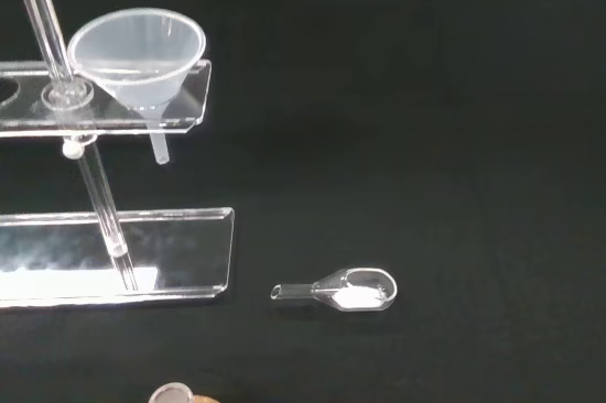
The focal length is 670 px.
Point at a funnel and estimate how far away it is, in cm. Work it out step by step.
Pixel: (138, 56)
Edge pixels: (117, 101), (199, 27)
Size in pixels = sqrt((199 - 117)^2 + (101 - 27)^2) = 110 px
Actual size: about 7.6 cm
Depth = focal length * actual size / size in pixels = 670 * 7.6 / 110 = 46.3 cm
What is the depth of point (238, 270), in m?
0.60
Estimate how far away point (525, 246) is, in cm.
63.3
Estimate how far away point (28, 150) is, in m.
0.71
